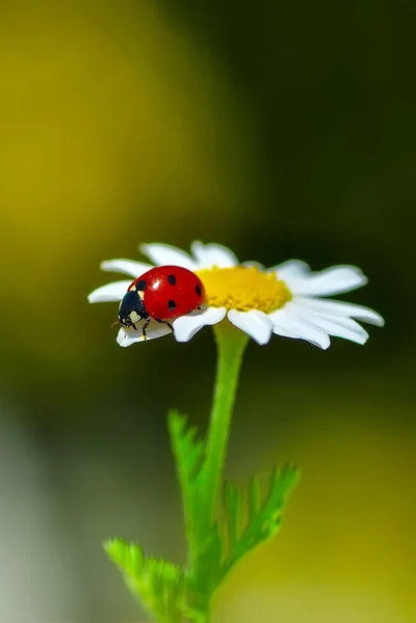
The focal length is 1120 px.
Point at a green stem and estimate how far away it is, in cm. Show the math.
Location: (223, 408)
Edges: (210, 518), (231, 325)
Apparent size = sqrt((231 - 210)^2 + (518 - 325)^2) = 194 px
True size ≈ 1.5 cm
Distance from the camera = focal length * true size / apparent size = 1120 * 1.5 / 194 = 8.7 cm
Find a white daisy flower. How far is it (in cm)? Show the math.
Location: (251, 297)
Edges: (91, 293), (382, 318)
Apparent size = sqrt((382 - 91)^2 + (318 - 293)^2) = 292 px
True size ≈ 2.4 cm
Distance from the camera = focal length * true size / apparent size = 1120 * 2.4 / 292 = 9.2 cm
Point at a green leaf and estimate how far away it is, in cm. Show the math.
Location: (196, 509)
Edges: (177, 411), (208, 598)
Apparent size = sqrt((208 - 177)^2 + (598 - 411)^2) = 190 px
True size ≈ 1.4 cm
Distance from the camera = focal length * true size / apparent size = 1120 * 1.4 / 190 = 8.3 cm
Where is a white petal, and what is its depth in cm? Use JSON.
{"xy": [341, 309], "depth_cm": 9.2}
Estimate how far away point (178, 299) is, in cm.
8.8
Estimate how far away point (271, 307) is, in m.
0.091
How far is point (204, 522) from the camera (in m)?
0.083
